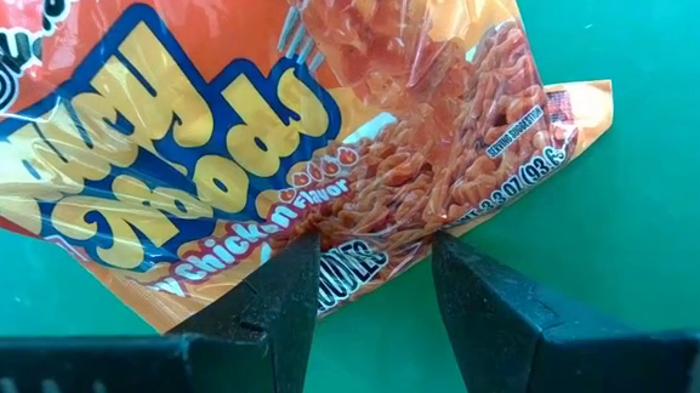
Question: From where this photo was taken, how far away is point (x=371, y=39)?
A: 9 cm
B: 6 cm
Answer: A

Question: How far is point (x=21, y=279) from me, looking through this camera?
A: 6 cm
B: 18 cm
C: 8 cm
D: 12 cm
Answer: B

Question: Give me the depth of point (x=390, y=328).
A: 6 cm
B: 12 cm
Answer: B

